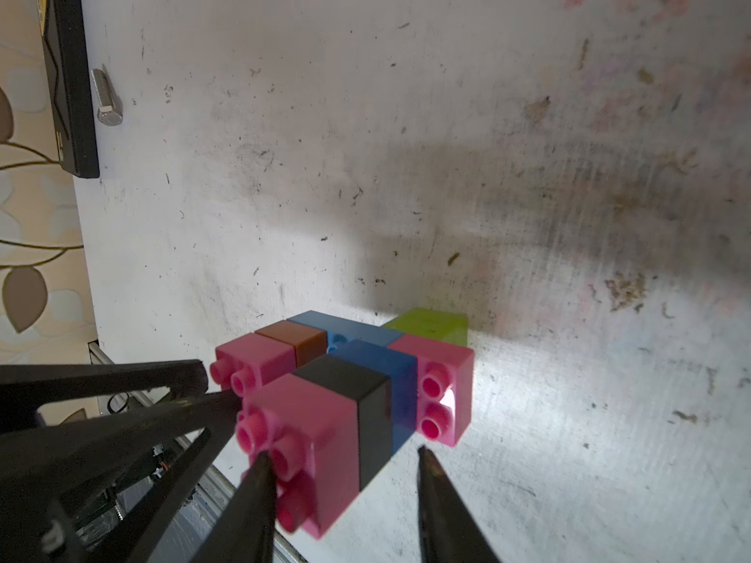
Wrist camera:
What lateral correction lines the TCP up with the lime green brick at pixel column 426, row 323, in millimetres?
39 millimetres right.
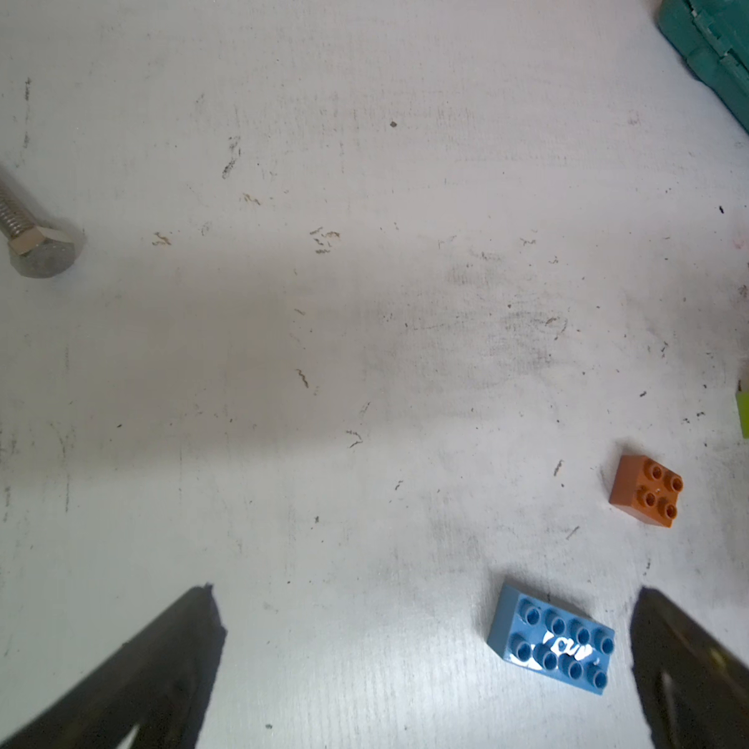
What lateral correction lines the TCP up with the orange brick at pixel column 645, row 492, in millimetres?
133 millimetres right.
